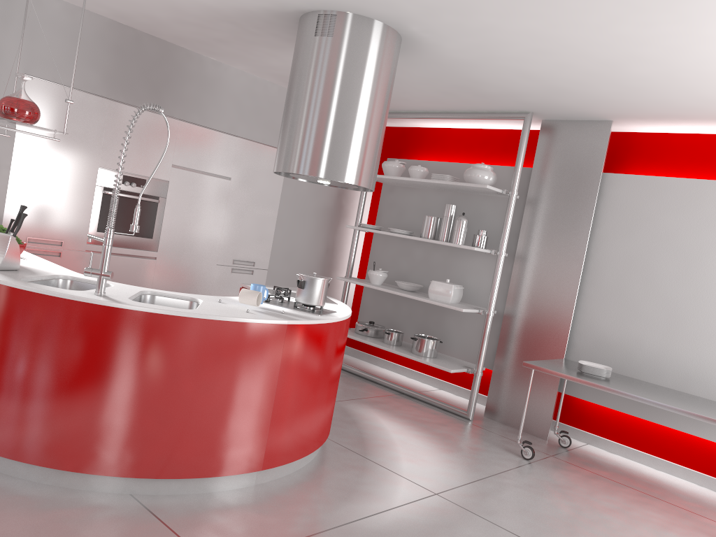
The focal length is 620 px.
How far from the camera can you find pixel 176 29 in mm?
4547

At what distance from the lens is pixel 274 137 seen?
5.85 meters

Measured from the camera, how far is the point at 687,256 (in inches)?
177

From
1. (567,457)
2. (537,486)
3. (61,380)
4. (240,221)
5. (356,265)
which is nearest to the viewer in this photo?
(61,380)

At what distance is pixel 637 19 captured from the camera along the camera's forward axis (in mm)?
2927

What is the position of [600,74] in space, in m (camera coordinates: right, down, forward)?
(1.49, -1.19, 3.81)

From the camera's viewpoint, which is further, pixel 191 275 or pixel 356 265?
pixel 356 265

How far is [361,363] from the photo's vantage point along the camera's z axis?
6.70 m

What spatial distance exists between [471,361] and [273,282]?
6.77 ft

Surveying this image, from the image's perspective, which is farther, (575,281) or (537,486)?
(575,281)

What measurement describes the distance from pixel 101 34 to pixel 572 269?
4.02 meters

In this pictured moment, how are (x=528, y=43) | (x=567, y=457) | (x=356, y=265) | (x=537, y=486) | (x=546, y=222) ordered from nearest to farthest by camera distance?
1. (x=528, y=43)
2. (x=537, y=486)
3. (x=567, y=457)
4. (x=546, y=222)
5. (x=356, y=265)

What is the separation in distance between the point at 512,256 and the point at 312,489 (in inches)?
116

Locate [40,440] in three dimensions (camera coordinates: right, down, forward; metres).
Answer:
(-1.42, 0.77, 2.77)

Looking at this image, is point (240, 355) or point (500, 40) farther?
point (500, 40)

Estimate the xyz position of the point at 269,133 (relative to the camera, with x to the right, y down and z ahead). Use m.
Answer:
(-0.83, -1.27, 5.80)

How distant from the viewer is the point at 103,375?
2758mm

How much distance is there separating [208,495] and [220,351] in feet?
2.35

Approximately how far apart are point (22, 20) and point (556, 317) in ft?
14.6

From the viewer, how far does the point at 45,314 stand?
8.99 ft

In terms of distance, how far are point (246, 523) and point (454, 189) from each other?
360 centimetres

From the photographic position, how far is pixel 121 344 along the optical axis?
2758 mm

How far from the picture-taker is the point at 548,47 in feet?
11.5
